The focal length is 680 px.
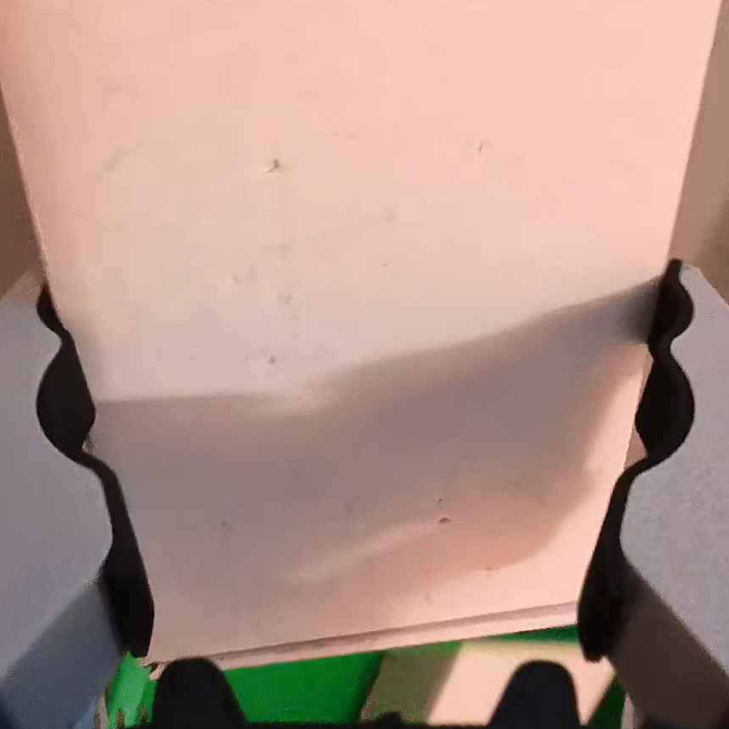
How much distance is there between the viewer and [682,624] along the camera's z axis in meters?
0.066

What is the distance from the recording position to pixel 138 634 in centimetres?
8.0

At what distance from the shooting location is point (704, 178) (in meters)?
0.317

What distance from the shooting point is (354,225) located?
107 millimetres

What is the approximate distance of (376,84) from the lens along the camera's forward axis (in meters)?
0.095

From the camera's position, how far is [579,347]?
0.126m
